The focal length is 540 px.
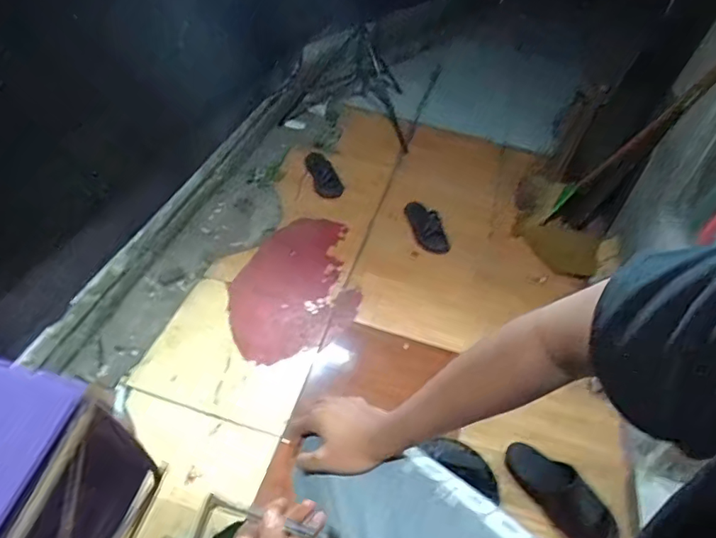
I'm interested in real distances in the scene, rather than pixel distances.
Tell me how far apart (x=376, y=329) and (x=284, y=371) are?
27.6 cm

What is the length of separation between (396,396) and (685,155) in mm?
911

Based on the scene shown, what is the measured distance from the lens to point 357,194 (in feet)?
5.851

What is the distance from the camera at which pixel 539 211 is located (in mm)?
1753

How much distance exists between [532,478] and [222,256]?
1.046 meters

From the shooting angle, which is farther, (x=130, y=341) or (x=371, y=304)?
(x=371, y=304)

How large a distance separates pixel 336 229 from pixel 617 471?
3.378ft

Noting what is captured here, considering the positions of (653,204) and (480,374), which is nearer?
(480,374)

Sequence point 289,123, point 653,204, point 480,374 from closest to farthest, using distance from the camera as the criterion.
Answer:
point 480,374 → point 653,204 → point 289,123

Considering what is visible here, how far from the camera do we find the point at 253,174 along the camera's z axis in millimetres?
1982

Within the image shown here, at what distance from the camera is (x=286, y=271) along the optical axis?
159.8 cm

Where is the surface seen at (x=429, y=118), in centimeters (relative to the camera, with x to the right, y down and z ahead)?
(32.8, -68.8, 244.5)

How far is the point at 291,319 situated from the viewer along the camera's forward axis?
1.483 meters

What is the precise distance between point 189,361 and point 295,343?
275 mm

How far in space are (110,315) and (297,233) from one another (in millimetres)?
606

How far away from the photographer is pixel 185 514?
3.586 feet

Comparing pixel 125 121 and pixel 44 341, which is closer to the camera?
pixel 44 341

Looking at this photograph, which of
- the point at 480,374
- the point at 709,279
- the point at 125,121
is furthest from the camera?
the point at 125,121

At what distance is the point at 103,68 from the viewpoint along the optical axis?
175.2 centimetres

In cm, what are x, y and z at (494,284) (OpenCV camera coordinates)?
(43.0, 5.0, 168.9)

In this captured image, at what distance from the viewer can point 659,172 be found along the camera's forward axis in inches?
53.65

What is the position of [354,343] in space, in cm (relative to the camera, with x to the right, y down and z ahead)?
(-1.0, 19.3, 139.3)

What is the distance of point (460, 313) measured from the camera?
1.598 m
